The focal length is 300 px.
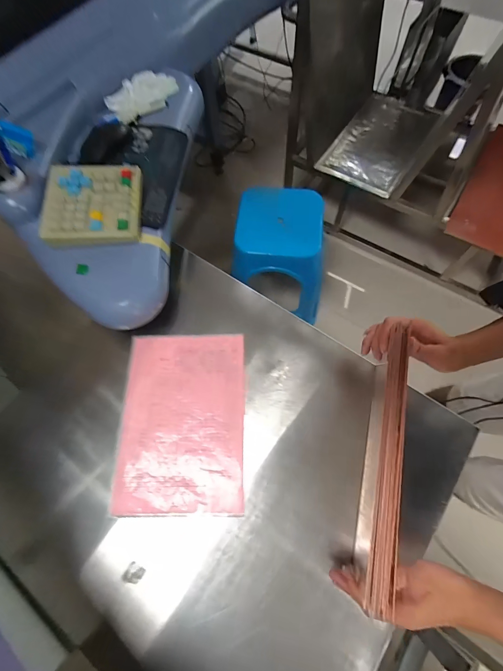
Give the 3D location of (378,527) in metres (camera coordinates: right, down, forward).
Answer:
(0.137, 0.206, 0.323)

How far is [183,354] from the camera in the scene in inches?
22.40

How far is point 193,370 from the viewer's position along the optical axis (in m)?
0.558

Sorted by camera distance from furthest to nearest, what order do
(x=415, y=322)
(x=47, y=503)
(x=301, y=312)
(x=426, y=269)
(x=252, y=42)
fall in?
1. (x=252, y=42)
2. (x=426, y=269)
3. (x=301, y=312)
4. (x=47, y=503)
5. (x=415, y=322)

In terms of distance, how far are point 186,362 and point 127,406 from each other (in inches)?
5.01

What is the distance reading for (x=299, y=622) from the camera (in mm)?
427

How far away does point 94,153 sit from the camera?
637 millimetres

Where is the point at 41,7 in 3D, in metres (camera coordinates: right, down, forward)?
(-0.613, -0.958, 0.881)

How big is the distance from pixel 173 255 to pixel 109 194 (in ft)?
0.584

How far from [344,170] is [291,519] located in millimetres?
1215

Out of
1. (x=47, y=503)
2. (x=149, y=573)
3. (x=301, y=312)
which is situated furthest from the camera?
(x=301, y=312)

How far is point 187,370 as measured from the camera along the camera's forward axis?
0.558 meters

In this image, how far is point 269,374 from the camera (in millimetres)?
550

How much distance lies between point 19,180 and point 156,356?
15.51 inches

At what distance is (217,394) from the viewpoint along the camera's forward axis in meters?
0.540

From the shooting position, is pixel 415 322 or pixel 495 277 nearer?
pixel 415 322

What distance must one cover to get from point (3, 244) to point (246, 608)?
1.782m

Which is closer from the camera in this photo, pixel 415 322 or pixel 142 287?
pixel 415 322

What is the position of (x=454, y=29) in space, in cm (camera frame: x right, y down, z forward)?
(80.4, -121.3, 119.4)

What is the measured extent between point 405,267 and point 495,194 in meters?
0.378

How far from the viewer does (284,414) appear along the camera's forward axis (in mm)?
526

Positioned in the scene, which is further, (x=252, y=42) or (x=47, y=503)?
(x=252, y=42)

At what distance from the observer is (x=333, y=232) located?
1.415 metres
